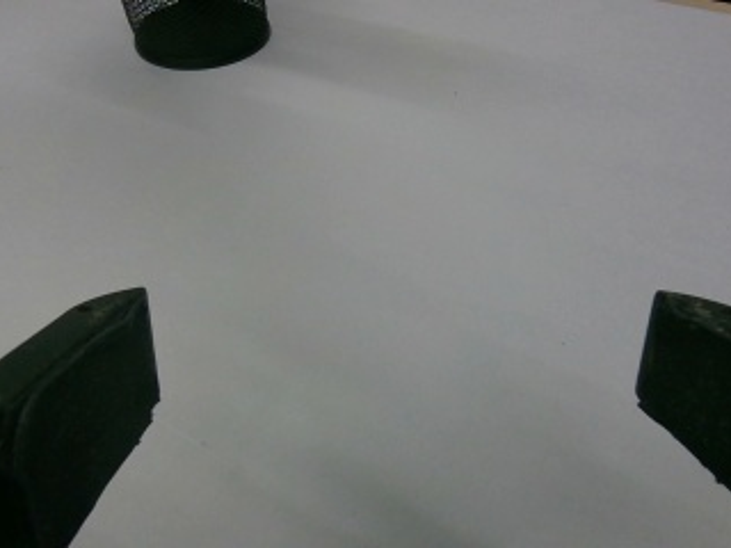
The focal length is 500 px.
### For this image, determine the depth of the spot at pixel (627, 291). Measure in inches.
7.2 inches.

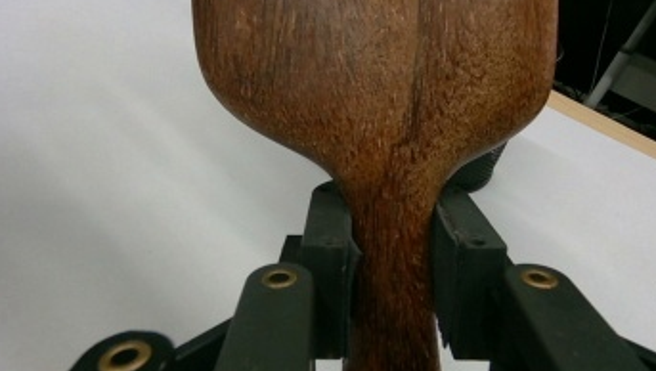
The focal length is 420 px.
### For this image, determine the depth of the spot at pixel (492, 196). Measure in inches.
11.0 inches.

